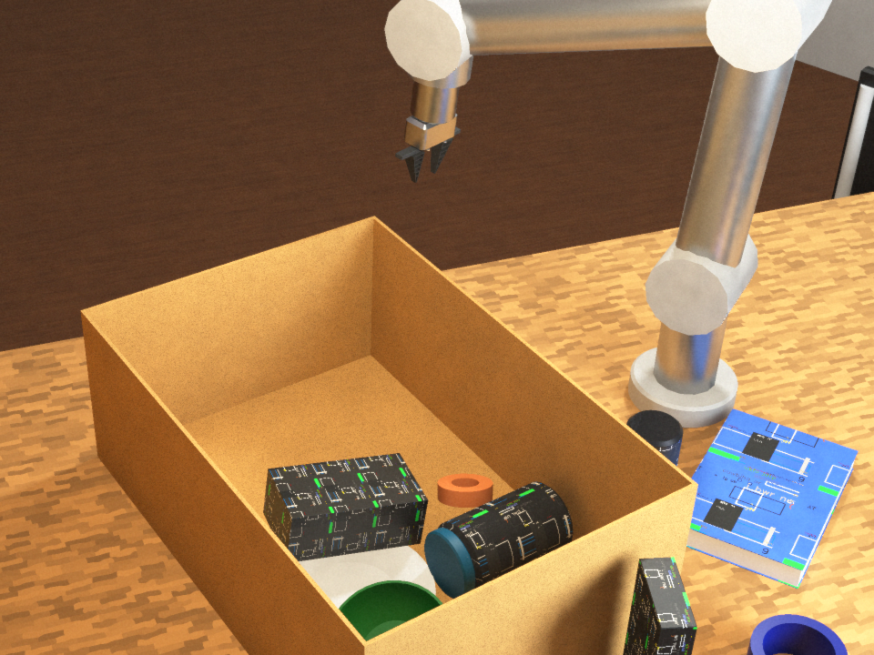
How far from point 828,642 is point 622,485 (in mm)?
271

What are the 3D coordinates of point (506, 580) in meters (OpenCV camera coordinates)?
(0.065, 0.237, 1.393)

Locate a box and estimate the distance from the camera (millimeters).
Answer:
(345, 506), 1645 millimeters

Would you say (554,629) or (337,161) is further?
(337,161)

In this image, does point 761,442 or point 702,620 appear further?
point 761,442

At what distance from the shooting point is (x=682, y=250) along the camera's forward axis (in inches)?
71.75

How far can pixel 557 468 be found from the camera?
67.42 inches

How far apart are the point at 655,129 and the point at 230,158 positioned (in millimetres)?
1216

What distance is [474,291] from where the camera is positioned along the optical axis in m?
2.159

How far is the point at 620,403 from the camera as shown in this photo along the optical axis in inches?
77.27

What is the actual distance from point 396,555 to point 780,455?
50.4 cm

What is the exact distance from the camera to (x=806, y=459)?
1840 mm

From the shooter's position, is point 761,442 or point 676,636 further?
point 761,442

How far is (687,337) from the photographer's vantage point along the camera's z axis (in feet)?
6.159

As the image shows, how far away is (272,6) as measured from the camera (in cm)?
485.5

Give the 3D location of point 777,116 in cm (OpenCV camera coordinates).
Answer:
(39.0, -24.1, 170.7)

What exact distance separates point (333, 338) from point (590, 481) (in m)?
0.455

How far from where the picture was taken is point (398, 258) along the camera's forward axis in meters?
1.872
